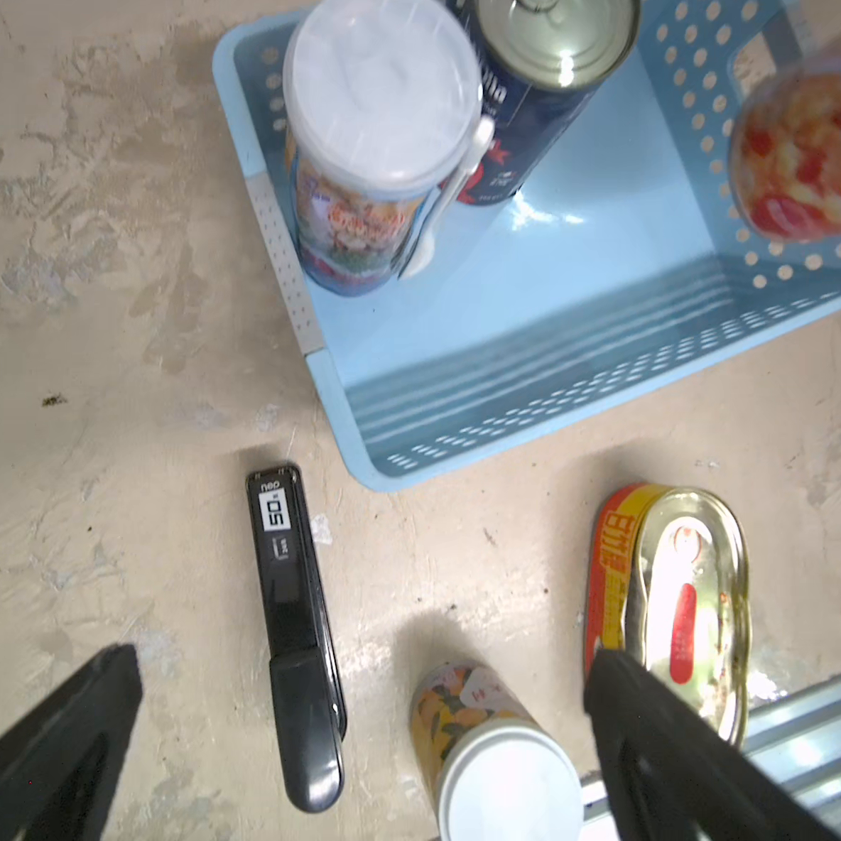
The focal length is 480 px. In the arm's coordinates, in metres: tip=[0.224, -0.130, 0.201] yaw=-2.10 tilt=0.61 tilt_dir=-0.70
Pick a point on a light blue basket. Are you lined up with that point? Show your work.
Light blue basket: pixel (591, 288)
Going straight down, the gripper lands at: (332, 539)
Error right in the picture ≈ 0.167 m
Error up in the picture ≈ 0.146 m
Picture right, in the arm's axes = (cos(yaw), sin(yaw)) = (cos(-2.10), sin(-2.10)) = (-0.505, -0.863)
Picture up, in the arm's axes = (-sin(yaw), cos(yaw)) = (0.863, -0.505)
Move = error right · picture right + error up · picture up = 0.167 · (-0.505, -0.863) + 0.146 · (0.863, -0.505) = (0.042, -0.218) m
New position = tip + move = (0.224, -0.130) + (0.042, -0.218) = (0.266, -0.348) m
Length of the move = √(0.042² + (-0.218)²) = 0.222 m
Lined up (within 0.02 m)? 0.222 ≥ 0.02, so no
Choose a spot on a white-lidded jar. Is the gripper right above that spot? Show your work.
White-lidded jar: pixel (383, 72)
Going straight down, the gripper lands at: (332, 539)
Error right in the picture ≈ 0.009 m
Error up in the picture ≈ 0.155 m
Picture right, in the arm's axes = (cos(yaw), sin(yaw)) = (cos(-2.10), sin(-2.10)) = (-0.505, -0.863)
Picture up, in the arm's axes = (-sin(yaw), cos(yaw)) = (0.863, -0.505)
Move = error right · picture right + error up · picture up = 0.009 · (-0.505, -0.863) + 0.155 · (0.863, -0.505) = (0.129, -0.086) m
New position = tip + move = (0.224, -0.130) + (0.129, -0.086) = (0.353, -0.216) m
Length of the move = √(0.129² + (-0.086)²) = 0.155 m
Lined up (within 0.02 m)? 0.155 ≥ 0.02, so no
